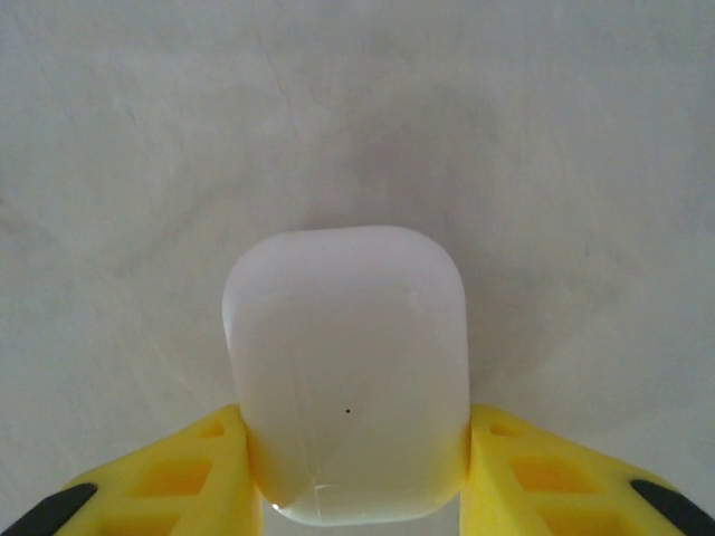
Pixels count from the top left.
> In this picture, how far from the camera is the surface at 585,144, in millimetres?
~80mm.
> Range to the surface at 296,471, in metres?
~0.08m.
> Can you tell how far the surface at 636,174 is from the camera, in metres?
~0.08m.
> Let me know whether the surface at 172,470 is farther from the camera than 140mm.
No.
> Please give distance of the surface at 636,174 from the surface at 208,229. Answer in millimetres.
~85mm.
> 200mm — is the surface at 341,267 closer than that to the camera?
Yes.
